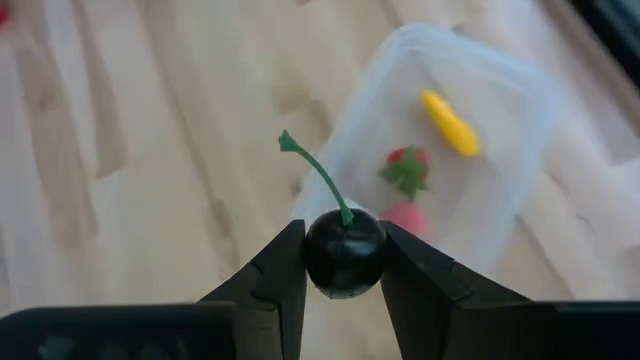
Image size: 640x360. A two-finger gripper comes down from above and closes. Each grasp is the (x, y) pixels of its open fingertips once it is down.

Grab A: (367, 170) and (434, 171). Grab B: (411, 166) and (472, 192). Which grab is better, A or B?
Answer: A

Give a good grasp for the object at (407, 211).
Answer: [[367, 189], [434, 193]]

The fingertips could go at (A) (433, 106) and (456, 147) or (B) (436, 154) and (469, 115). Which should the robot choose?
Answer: B

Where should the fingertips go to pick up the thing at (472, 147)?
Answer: [[426, 140], [462, 111]]

